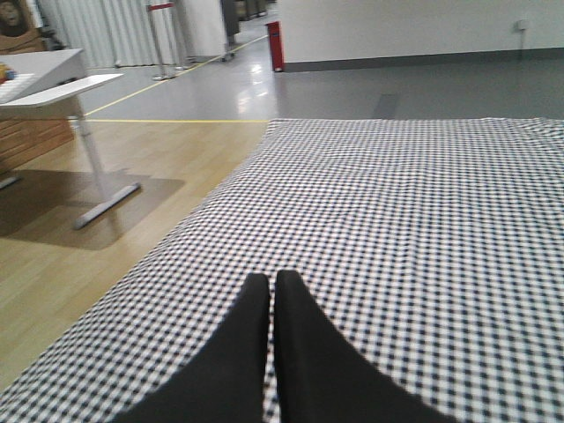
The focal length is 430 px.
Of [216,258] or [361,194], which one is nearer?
[216,258]

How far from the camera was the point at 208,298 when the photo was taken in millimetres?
821

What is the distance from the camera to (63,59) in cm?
233.4

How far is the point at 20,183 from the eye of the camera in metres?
2.97

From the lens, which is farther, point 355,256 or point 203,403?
point 355,256

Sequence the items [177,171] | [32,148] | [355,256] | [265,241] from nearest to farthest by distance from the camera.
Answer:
[355,256] → [265,241] → [177,171] → [32,148]

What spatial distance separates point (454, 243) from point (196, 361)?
893mm

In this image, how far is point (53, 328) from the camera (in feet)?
5.23

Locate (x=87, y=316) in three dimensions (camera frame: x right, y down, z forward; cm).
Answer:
(-34.7, 23.4, 83.3)

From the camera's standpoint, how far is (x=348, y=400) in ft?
0.20

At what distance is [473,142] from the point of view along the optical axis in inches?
53.07

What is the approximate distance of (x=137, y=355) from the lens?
0.72 metres

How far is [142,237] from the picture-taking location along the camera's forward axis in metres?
2.09

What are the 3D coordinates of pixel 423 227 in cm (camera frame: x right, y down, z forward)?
(32.9, 7.4, 94.6)

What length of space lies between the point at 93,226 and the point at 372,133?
1506 millimetres

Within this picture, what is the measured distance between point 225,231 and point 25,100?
1.55 meters

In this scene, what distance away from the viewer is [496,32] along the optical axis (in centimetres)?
424.9

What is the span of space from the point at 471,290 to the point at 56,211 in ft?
7.67

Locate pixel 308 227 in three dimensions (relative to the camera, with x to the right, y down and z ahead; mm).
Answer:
(87, 79, 1002)

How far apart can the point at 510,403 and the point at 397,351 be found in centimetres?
15.4

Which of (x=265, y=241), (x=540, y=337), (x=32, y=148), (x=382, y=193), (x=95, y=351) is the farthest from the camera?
(x=32, y=148)

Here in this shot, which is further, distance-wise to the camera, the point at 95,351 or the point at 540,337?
the point at 95,351

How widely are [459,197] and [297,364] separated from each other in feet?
3.50
